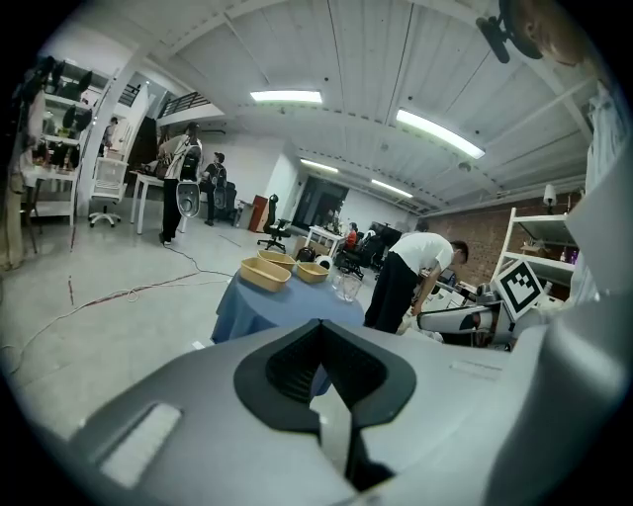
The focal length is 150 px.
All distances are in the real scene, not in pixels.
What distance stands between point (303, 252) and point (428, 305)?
2158 millimetres

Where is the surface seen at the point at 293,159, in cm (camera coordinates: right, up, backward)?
(-82.0, 284.7, -422.7)

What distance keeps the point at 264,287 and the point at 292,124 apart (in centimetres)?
382.1

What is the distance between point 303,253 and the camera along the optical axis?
2538mm

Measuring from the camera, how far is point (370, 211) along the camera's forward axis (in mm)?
4962

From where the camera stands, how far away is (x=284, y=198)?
4.712m

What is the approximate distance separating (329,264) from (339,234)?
138.0cm

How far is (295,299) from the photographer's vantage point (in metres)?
0.454

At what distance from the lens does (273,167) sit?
3632mm

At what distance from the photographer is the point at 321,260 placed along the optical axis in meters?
2.429

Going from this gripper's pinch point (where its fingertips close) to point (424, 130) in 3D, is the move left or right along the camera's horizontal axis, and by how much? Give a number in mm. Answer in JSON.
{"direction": "right", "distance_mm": 1614}

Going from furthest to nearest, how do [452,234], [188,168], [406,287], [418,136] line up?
[452,234], [418,136], [188,168], [406,287]

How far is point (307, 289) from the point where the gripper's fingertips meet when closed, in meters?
0.461

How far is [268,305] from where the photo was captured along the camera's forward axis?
1.213 feet

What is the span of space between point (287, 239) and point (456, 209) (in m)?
4.626

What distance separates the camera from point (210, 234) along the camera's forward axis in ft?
7.826

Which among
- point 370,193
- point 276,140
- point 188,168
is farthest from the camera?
point 370,193

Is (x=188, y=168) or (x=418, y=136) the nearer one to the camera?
(x=188, y=168)

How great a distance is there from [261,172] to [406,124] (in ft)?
11.634

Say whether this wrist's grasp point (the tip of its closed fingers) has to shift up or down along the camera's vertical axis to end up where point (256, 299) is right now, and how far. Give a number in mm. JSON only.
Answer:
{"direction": "down", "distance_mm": 80}

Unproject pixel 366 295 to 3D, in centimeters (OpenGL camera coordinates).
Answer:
(85.0, -81.0, -258.8)

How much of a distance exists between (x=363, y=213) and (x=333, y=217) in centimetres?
181.2

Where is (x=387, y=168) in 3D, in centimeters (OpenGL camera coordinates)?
(175.3, 213.1, -341.0)

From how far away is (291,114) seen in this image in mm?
2233

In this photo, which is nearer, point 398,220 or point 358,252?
point 358,252

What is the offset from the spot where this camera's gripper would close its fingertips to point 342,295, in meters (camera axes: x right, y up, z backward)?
(0.084, -0.128, -0.466)

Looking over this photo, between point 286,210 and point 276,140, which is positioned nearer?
point 276,140
